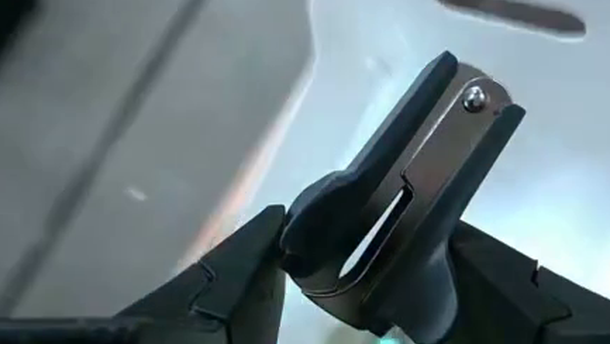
Which is closer: the spot at pixel column 168, row 261, the spot at pixel column 482, row 45? Use a full sentence. Between the spot at pixel column 482, row 45 and the spot at pixel column 168, row 261, the nearer to the camera turns out to be the spot at pixel column 482, row 45.
Which is closer: the spot at pixel column 116, row 233, the spot at pixel column 543, row 74? Use a full sentence. Between the spot at pixel column 543, row 74 and the spot at pixel column 116, row 233, the nearer to the camera turns out to be the spot at pixel column 543, row 74.
Which is closer: the spot at pixel column 182, row 74, the spot at pixel column 299, row 209? Use a full sentence. Between the spot at pixel column 299, row 209 and the spot at pixel column 182, row 74, the nearer to the camera turns out to be the spot at pixel column 299, row 209.
How far off is the spot at pixel column 124, row 58 from whoever took this picture? Use a full sentence. The picture puts the spot at pixel column 124, row 58 at a depth of 179cm.
